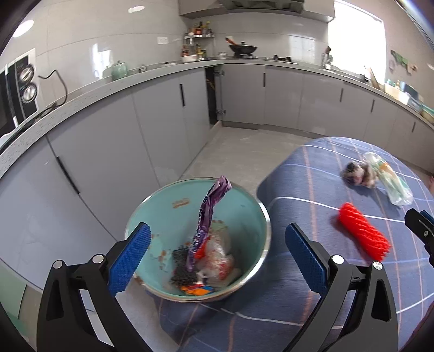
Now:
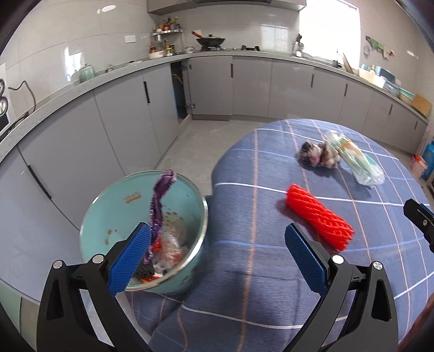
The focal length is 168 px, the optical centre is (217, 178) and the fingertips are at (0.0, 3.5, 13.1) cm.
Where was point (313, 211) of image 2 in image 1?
[361, 227]
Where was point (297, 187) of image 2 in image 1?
[350, 205]
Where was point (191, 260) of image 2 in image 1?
[256, 272]
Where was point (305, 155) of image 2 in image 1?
[350, 175]
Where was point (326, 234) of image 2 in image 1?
[369, 247]
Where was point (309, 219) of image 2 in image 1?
[357, 234]
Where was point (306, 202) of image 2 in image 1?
[357, 218]
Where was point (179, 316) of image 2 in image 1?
[232, 325]
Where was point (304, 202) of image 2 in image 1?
[355, 218]
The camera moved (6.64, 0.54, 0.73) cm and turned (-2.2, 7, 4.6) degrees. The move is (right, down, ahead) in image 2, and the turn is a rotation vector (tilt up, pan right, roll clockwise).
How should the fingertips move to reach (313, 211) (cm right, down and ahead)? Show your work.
Match in image 1: (361, 227)
Lens distortion: too large to triangulate
Estimated depth ≈ 18.0 cm
Right of the camera ≈ 12.0 cm
Down from the camera ≈ 4.1 cm
Offset = (right, down, depth) - fingertips = (12.0, 4.1, 18.0) - (0.0, 3.5, 13.1) = (12.0, 0.6, 4.9) cm
Between the fingers? no
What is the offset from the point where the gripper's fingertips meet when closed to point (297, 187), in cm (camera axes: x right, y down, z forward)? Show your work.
Match in image 1: (350, 205)
Lens distortion: too large to triangulate
Estimated depth ≈ 19.6 cm
Right of the camera ≈ 10.2 cm
Down from the camera ≈ 1.2 cm
Offset = (right, down, depth) - fingertips = (10.2, 1.2, 19.6) - (0.0, 3.5, 13.1) = (10.2, -2.3, 6.5) cm
Between the fingers? no
